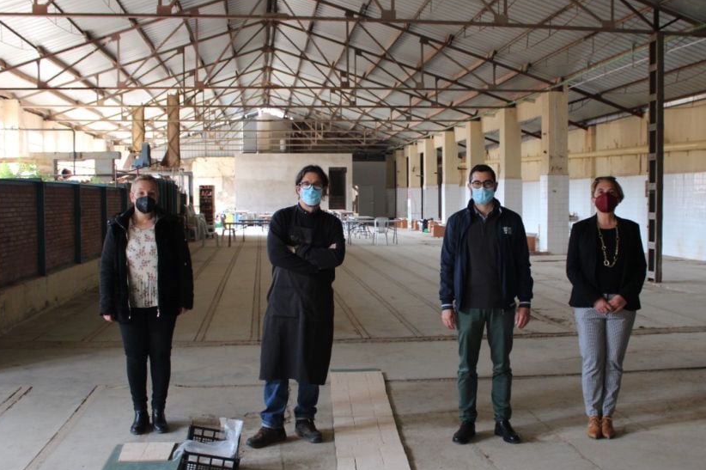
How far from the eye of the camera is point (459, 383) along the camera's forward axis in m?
4.12

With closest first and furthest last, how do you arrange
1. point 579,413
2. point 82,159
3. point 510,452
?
point 510,452 < point 579,413 < point 82,159

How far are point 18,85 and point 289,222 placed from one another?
784 inches

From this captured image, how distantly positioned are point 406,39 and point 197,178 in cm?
2615

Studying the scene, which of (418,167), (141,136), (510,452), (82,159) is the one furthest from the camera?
(418,167)

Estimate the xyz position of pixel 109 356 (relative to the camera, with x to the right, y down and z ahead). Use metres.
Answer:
(-2.31, 1.15, 6.59)

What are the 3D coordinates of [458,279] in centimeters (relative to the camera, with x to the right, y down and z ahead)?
(64, 27, 412)

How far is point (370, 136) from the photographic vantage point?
37.9m

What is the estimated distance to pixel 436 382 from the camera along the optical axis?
5.58 meters

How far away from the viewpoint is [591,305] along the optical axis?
4.09m

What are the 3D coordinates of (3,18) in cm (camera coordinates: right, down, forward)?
(-731, -454, 1475)

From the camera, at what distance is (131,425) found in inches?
176

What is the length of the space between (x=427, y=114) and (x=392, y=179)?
16401mm

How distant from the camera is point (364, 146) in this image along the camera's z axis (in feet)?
124

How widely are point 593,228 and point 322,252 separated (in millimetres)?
1691

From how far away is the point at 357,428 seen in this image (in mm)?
4392

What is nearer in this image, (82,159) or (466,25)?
(466,25)

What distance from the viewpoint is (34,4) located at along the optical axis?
10.6 metres

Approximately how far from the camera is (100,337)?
7536mm

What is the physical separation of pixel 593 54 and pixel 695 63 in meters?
2.21

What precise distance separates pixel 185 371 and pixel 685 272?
11.4 metres

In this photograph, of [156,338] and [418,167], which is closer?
[156,338]
